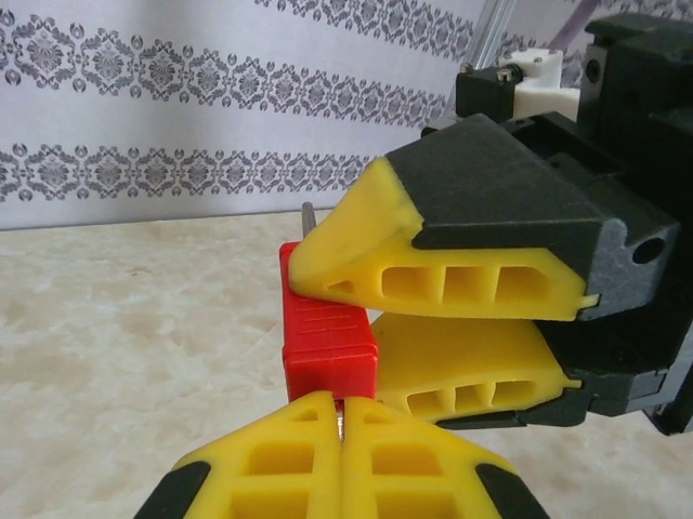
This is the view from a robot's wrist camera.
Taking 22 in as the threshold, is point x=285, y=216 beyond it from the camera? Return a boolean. True
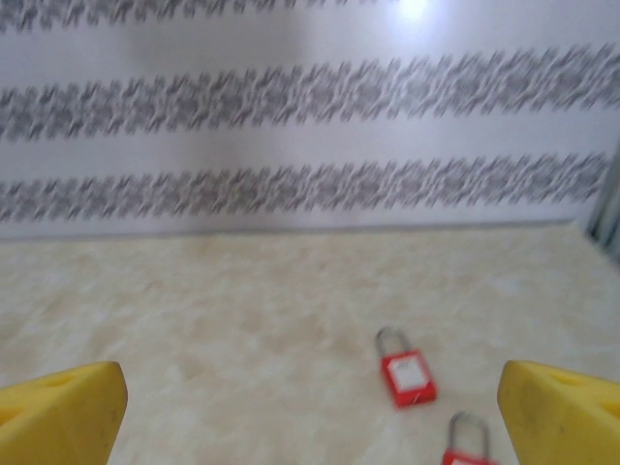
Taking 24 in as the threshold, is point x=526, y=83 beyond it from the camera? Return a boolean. False
